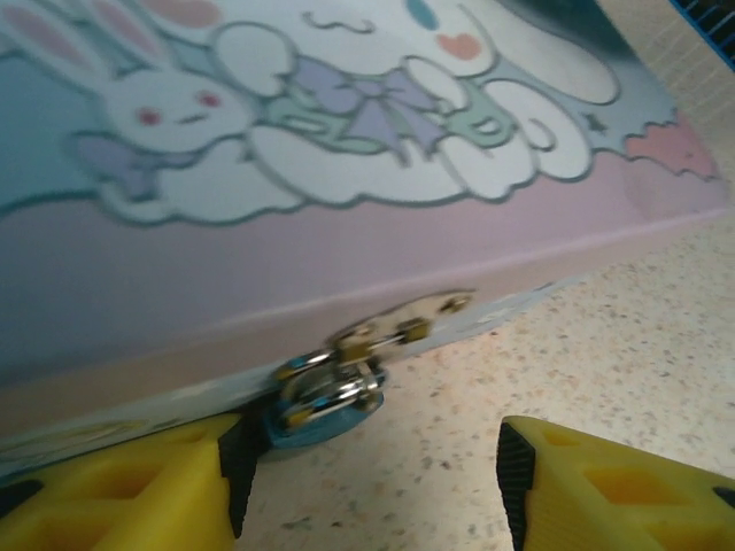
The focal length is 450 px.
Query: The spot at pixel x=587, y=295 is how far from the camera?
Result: 0.177 meters from the camera.
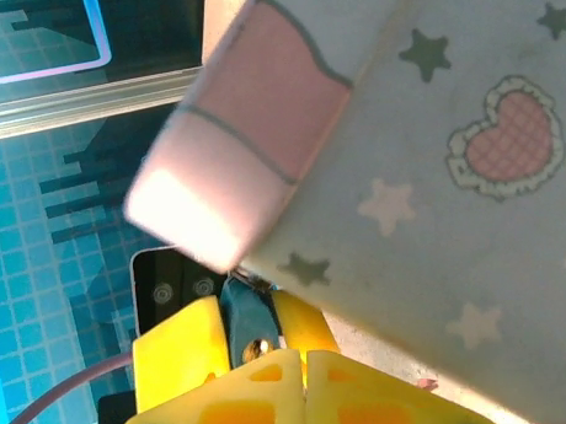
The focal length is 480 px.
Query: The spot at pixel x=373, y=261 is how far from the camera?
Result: 0.068 meters from the camera.
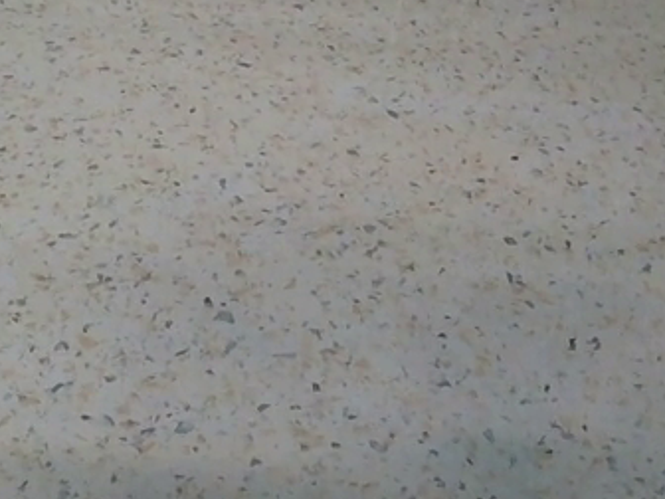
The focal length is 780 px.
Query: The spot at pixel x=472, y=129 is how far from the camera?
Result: 0.276 meters from the camera.
